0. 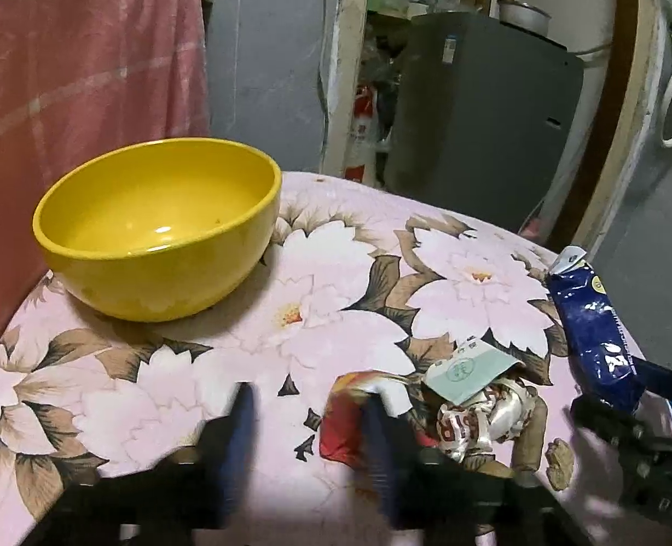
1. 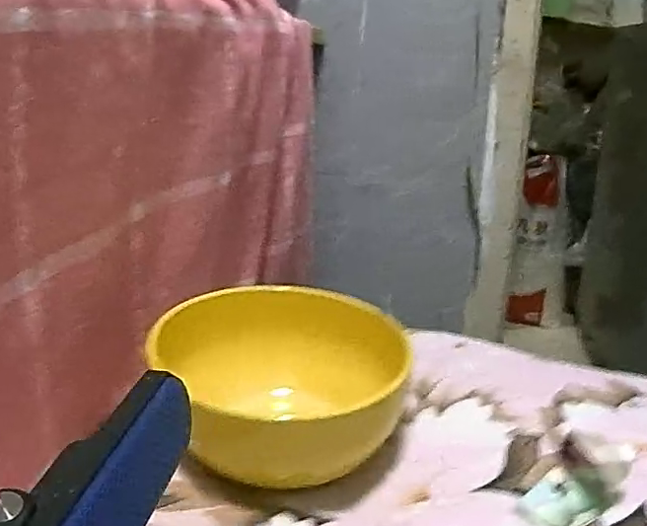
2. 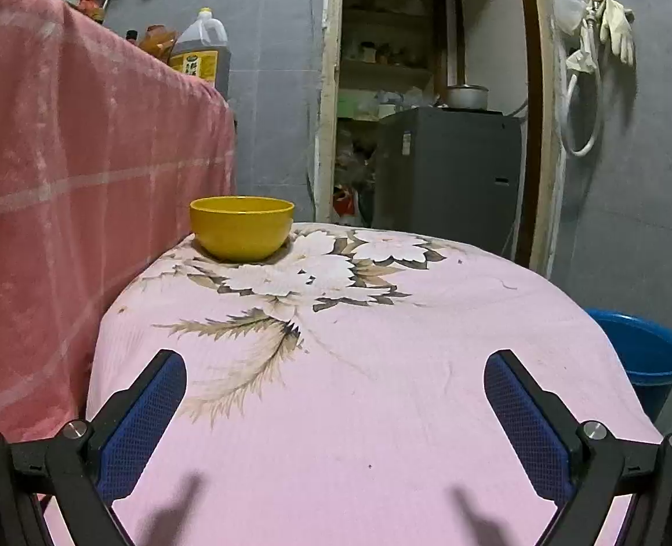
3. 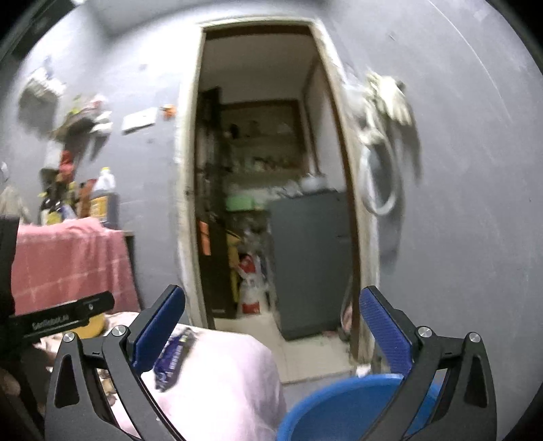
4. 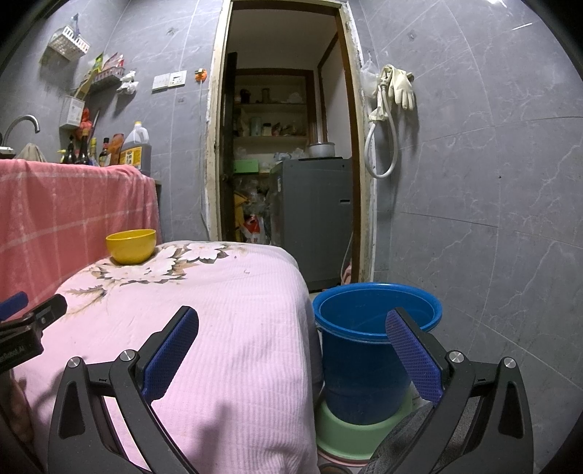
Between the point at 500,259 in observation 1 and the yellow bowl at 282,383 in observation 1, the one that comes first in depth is the yellow bowl at 282,383 in observation 1.
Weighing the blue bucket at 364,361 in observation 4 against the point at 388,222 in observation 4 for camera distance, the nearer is the blue bucket at 364,361 in observation 4.
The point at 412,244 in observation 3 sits 0.635 m from the camera.
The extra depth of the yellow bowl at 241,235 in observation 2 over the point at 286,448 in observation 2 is 0.250 m.
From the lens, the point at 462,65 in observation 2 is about 1.766 m away.
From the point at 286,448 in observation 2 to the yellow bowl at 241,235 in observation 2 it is 0.293 m.
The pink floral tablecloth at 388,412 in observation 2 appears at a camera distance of 0.180 m.
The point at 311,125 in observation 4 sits 2.030 m from the camera.
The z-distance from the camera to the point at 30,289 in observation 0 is 0.150 m.
